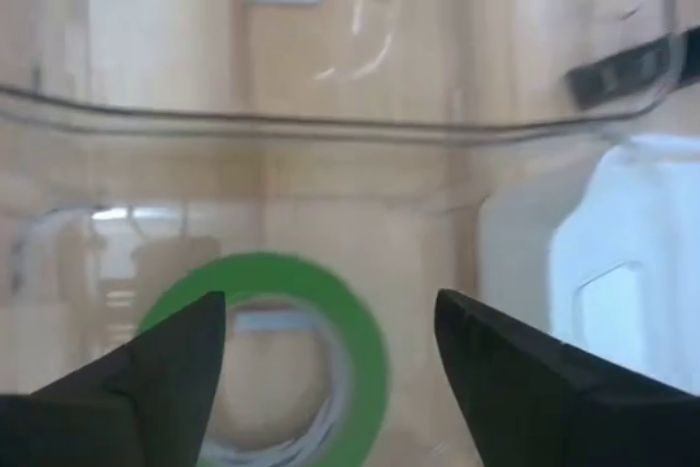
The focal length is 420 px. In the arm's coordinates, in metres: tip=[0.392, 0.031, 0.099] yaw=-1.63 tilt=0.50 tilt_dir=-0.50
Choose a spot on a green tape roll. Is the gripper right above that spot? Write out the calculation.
Green tape roll: at (274, 343)
Going straight down, the gripper lands at: (273, 291)
Offset right in the picture ≈ 0.005 m
Offset up in the picture ≈ -0.028 m
Picture right, in the arm's axes = (cos(yaw), sin(yaw)) = (cos(-1.63), sin(-1.63)) = (-0.059, -0.998)
Picture up, in the arm's axes = (-sin(yaw), cos(yaw)) = (0.998, -0.059)
Move = offset right × picture right + offset up × picture up = 0.005 × (-0.059, -0.998) + (-0.028) × (0.998, -0.059) = (-0.028, -0.003) m
New position = tip + move = (0.392, 0.031) + (-0.028, -0.003) = (0.364, 0.028) m
Distance to move = √((-0.028)² + (-0.003)²) = 0.028 m
Lined up (within 0.02 m)? 0.028 ≥ 0.02, so no
